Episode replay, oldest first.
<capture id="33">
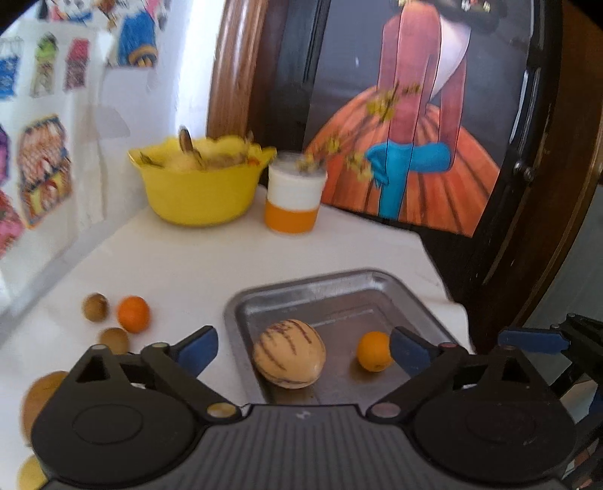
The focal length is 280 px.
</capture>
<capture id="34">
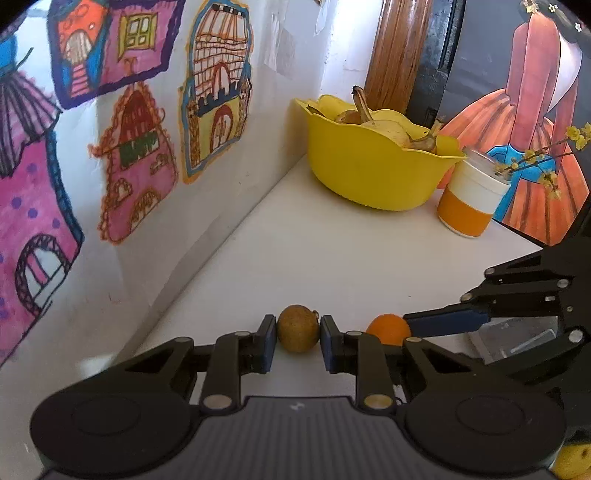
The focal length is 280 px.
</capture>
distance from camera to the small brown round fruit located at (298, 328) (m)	0.148
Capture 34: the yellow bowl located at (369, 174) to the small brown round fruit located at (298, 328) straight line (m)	0.180
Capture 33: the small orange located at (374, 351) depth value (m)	0.214
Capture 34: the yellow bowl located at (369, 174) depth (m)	0.260
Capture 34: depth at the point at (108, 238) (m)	0.085
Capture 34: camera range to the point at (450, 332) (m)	0.145
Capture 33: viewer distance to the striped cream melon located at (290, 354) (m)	0.179
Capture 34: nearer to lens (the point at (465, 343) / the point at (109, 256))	point at (109, 256)
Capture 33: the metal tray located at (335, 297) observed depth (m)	0.301
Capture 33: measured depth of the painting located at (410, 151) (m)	0.662
